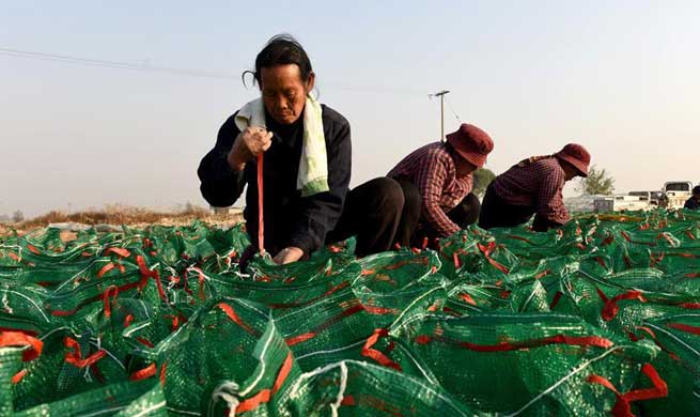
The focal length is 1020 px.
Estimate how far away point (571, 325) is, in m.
1.934
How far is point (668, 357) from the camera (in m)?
2.034
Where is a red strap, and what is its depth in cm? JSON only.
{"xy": [526, 343], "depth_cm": 193.9}
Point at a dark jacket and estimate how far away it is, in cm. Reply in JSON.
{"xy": [282, 183], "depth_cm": 367.5}
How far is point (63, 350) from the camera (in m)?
1.937
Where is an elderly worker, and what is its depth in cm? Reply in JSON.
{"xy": [296, 166], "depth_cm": 361.4}
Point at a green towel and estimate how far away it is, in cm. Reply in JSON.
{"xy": [309, 148], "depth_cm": 343.7}
